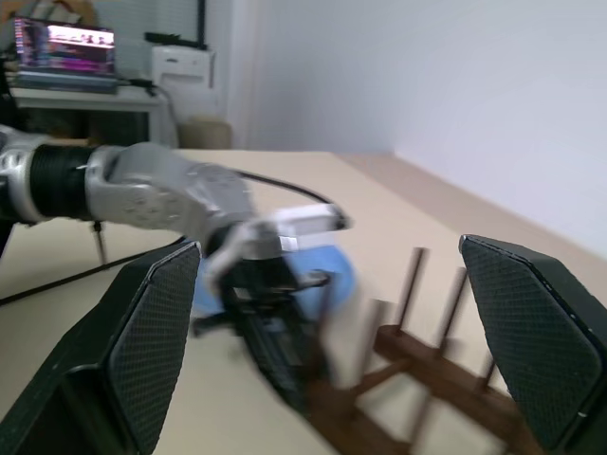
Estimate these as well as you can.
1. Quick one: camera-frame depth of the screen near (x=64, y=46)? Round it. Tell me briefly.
1.30 m from the camera.
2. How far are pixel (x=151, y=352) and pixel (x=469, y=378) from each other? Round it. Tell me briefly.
About 0.23 m apart.
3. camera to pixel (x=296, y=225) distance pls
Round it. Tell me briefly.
0.23 m.
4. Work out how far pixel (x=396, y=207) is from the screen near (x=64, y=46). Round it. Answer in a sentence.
My estimate is 1.34 m.
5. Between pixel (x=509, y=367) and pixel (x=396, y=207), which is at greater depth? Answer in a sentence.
Pixel (x=396, y=207) lies farther out.
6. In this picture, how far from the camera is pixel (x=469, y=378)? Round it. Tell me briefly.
About 0.24 m.
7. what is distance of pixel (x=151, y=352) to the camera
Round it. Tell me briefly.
0.07 m, roughly.
